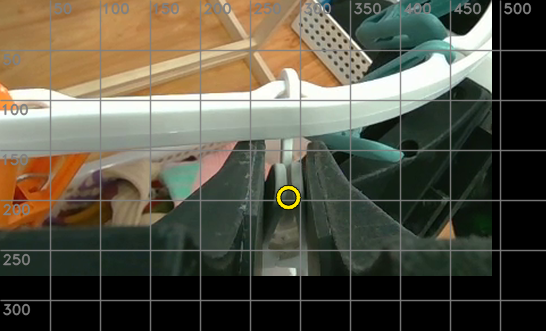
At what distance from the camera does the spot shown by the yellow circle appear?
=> I'd say 12.5 cm.
